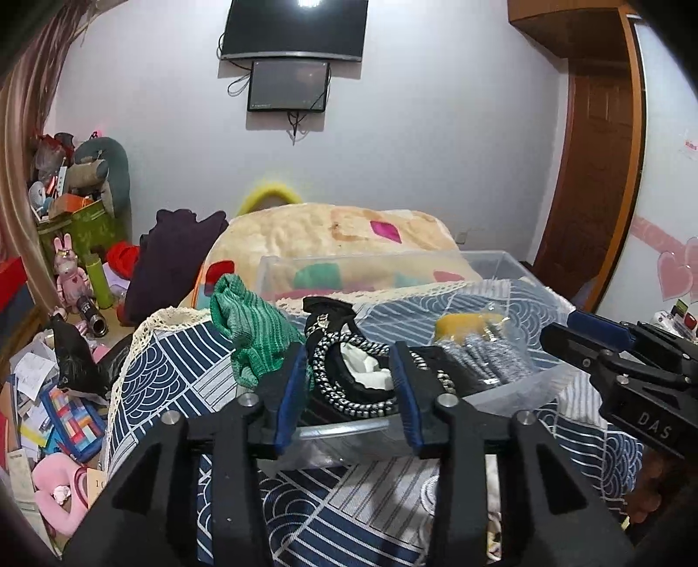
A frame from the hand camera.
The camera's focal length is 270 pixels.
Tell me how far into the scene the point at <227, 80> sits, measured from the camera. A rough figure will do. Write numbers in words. one hundred centimetres
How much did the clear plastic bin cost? I can't tell the bin's price from the photo.
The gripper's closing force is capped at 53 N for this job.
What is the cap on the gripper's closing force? The closing force is capped at 53 N.
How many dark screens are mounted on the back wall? There are two dark screens on the back wall.
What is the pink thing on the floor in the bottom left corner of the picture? A pink U-shaped neck pillow
